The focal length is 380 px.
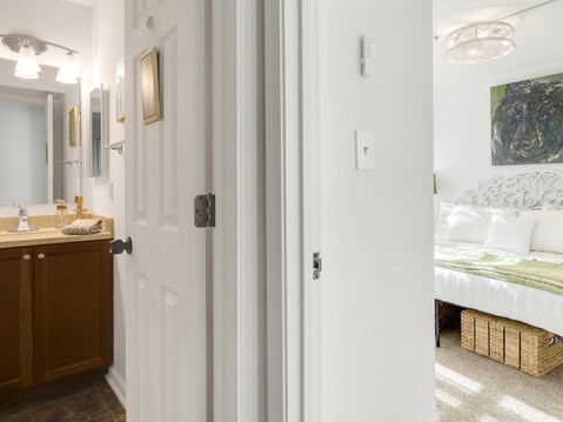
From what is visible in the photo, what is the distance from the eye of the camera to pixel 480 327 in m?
2.54

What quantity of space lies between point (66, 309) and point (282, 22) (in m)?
2.12

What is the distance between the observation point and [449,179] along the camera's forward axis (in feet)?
15.5

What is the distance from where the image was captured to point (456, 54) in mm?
2976

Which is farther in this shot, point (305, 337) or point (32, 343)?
point (32, 343)

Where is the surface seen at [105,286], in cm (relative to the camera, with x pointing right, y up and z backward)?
(-107, -46, -242)

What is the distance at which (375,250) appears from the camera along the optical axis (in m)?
1.24

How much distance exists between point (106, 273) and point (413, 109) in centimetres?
202

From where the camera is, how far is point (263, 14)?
95cm

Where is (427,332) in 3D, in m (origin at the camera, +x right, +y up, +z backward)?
(0.56, -0.46, -1.42)

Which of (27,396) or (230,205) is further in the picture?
(27,396)

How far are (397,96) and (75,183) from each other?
2.41 m

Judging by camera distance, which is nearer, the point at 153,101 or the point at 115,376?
the point at 153,101

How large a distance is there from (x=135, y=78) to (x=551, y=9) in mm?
2911

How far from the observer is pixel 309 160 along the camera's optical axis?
94 cm

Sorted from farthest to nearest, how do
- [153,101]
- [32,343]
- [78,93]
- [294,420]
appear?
[78,93] → [32,343] → [153,101] → [294,420]

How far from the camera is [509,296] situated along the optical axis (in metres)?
2.26

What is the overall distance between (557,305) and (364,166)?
65.9 inches

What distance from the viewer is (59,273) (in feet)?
7.43

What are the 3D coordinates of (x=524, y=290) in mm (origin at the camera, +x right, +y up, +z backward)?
(1472, -483, -2198)

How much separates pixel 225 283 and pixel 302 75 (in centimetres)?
55

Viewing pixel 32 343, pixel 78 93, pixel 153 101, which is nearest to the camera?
pixel 153 101

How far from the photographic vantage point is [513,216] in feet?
10.9
